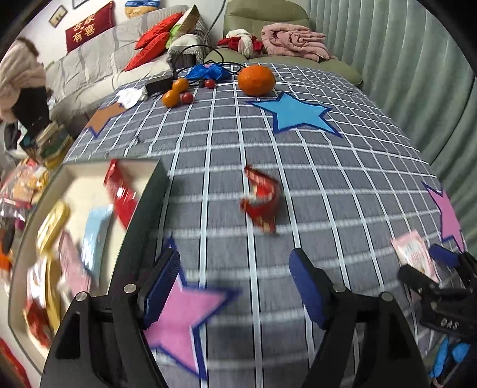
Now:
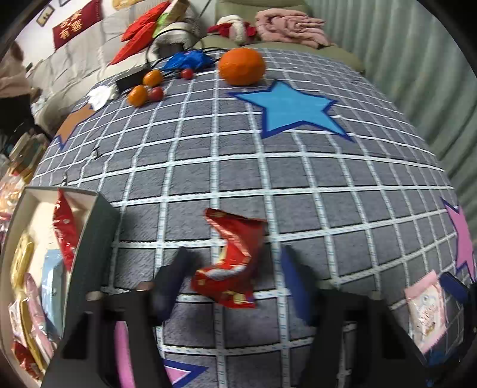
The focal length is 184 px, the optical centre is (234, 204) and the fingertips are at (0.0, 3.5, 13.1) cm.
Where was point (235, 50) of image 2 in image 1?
[251, 66]
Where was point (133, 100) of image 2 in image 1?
[167, 101]
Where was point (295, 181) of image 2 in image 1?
[299, 160]
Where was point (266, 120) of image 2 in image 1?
[276, 122]
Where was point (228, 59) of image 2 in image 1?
[245, 74]
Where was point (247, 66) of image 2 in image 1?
[261, 80]
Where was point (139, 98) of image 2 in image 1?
[173, 100]
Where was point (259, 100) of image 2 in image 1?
[270, 107]
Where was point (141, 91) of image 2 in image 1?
[174, 95]
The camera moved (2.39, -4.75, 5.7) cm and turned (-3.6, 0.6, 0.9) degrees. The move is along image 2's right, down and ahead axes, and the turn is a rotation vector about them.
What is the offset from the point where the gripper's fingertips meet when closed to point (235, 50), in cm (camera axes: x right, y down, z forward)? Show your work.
Same point in image 1: (251, 66)
Lens distortion: too large to triangulate
Depth by eye ~ 20.1 cm
Right of the camera ~ 0.2 cm
Down from the camera ~ -22.6 cm
From the fingertips = (right, down, depth) - fingertips = (0.2, -22.6, 20.1) - (0.0, 3.5, 13.1) = (0.2, -26.1, 7.0) cm
If I closed now, would that point be between the fingertips? no
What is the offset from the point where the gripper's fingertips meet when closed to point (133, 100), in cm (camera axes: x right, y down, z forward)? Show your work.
Same point in image 1: (167, 101)
Lens distortion: too large to triangulate
Depth by eye ~ 21.6 cm
Right of the camera ~ -15.4 cm
Down from the camera ~ -15.8 cm
From the fingertips = (right, down, depth) - fingertips = (-15.4, -15.8, 21.6) - (0.0, 3.5, 13.1) = (-15.4, -19.3, 8.5) cm
If I closed now, would that point be between the fingertips? no
